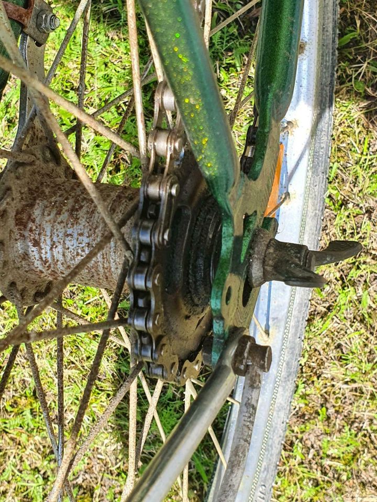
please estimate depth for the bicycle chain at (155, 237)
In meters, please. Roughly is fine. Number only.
0.21
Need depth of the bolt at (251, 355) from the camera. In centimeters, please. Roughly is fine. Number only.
21
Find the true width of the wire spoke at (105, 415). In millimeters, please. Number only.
2
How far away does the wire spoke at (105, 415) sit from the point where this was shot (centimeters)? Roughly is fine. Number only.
24
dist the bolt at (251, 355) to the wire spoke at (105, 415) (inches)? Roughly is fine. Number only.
2
